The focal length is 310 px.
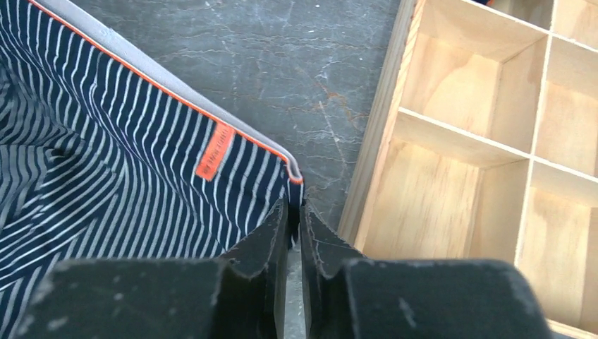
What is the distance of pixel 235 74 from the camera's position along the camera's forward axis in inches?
9.95

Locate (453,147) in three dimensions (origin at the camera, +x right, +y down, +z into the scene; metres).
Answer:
(0.125, -0.018, 0.242)

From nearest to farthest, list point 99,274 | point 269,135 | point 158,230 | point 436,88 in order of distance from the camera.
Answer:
point 99,274, point 158,230, point 269,135, point 436,88

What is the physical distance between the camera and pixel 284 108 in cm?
25.3

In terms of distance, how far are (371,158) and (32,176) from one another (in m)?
0.242

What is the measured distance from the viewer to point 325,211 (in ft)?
0.796

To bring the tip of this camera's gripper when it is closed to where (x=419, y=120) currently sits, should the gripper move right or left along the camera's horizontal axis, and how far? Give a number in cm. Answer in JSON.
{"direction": "right", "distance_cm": 9.0}

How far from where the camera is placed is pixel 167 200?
0.223m

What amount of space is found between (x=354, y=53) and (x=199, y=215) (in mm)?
190

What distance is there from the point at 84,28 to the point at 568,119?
0.397m

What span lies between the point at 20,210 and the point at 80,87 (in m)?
0.097

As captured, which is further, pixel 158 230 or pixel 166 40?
pixel 166 40

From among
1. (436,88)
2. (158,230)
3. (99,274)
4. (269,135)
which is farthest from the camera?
(436,88)

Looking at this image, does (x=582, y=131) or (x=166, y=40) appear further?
(x=582, y=131)

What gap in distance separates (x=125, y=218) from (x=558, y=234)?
35.6 cm

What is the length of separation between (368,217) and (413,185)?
0.257ft

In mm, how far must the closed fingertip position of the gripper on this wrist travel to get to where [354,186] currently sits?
98

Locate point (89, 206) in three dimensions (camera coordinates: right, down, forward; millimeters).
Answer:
(-150, 26, 219)

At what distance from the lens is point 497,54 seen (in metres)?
0.277

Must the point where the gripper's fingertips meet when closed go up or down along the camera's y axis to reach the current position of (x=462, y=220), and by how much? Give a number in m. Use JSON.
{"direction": "down", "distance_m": 0.025}

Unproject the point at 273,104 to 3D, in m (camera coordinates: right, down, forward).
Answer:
(-0.019, -0.054, 0.253)

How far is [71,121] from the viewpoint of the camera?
0.727ft

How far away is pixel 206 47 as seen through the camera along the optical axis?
9.98 inches

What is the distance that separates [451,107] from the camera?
0.892 feet

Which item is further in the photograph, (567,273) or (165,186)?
(567,273)

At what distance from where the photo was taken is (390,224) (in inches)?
9.61

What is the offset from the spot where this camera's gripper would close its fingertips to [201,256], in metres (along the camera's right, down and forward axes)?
(-0.067, 0.045, 0.068)
